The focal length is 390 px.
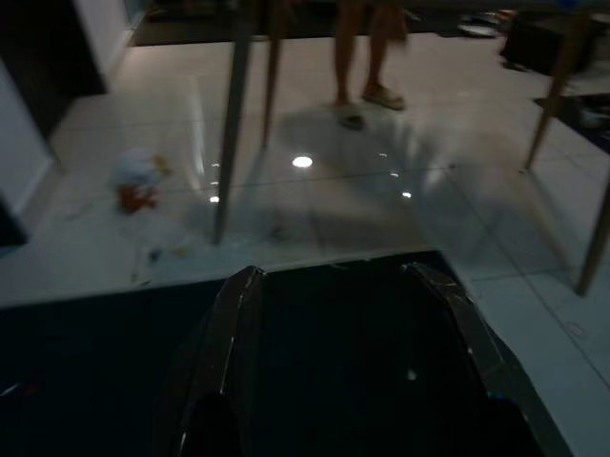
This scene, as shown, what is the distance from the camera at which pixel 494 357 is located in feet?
0.24

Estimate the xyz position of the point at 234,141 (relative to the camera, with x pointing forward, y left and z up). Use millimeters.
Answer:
(1002, 192, 221)

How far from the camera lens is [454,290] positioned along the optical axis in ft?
0.30

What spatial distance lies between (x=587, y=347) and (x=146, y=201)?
4.406 ft

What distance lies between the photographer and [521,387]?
6.6cm

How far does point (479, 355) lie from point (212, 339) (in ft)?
0.17

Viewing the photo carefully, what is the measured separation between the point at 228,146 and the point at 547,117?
44.30 inches

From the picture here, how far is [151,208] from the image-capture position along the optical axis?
1.31m

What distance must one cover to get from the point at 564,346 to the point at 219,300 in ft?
3.73

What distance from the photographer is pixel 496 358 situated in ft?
0.24

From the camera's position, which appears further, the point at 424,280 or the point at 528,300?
the point at 528,300

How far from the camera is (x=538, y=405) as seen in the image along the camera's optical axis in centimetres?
6.4

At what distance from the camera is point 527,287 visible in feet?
3.62

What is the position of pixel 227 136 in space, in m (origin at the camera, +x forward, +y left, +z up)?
(0.991, 0.209, 0.231)

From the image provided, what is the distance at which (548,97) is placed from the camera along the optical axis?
1319mm

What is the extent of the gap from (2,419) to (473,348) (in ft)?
3.48

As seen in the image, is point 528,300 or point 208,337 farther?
point 528,300

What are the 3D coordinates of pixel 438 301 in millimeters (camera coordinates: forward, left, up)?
(85, -28, -16)

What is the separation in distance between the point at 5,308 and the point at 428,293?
3.999 ft

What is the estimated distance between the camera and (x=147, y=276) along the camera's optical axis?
1.08 m

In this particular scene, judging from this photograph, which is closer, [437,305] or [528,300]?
[437,305]
